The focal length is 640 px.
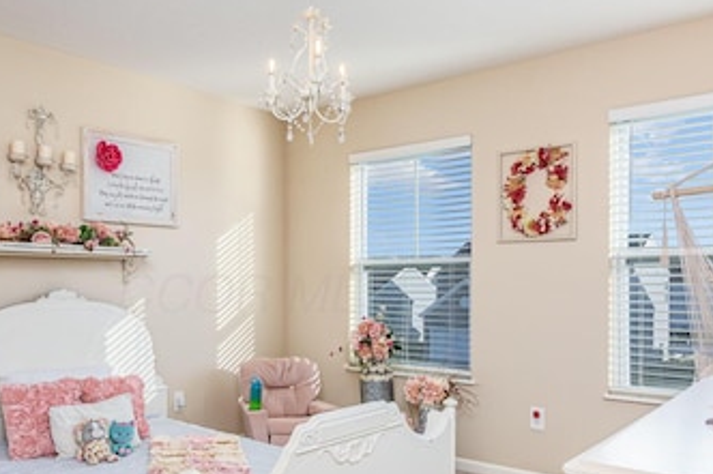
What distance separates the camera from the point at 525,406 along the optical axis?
4.15 m

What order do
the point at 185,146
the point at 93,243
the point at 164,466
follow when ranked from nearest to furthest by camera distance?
1. the point at 164,466
2. the point at 93,243
3. the point at 185,146

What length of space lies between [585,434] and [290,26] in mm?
2882

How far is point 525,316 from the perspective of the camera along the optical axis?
4.21 metres

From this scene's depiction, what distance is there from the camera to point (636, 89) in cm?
394

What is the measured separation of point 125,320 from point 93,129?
1.21 meters

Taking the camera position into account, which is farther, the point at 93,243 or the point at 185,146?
the point at 185,146

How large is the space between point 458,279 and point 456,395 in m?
0.79

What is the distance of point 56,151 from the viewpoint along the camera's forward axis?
363 centimetres

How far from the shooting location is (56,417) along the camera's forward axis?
2928mm

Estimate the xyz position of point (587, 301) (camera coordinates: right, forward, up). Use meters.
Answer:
(1.33, 4.01, -0.39)

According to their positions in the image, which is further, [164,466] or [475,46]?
[475,46]

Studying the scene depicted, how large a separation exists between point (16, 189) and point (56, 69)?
78 cm

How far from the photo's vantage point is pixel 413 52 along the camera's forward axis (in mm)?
4026

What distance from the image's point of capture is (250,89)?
181 inches

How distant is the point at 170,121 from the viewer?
172 inches

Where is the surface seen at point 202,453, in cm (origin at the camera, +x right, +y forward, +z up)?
(-74, 293, -104)

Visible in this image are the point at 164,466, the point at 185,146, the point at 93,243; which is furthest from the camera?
the point at 185,146

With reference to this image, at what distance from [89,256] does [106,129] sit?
83 centimetres

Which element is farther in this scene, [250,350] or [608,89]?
[250,350]

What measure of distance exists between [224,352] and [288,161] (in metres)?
1.69

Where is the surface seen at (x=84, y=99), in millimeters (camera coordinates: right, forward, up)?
(-1674, 3817, 847)

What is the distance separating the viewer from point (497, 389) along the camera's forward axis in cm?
427
